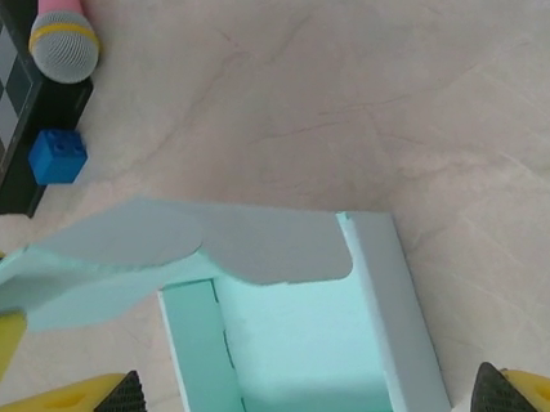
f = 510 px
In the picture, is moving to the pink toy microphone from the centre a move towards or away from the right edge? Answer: away from
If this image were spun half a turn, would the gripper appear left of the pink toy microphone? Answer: yes
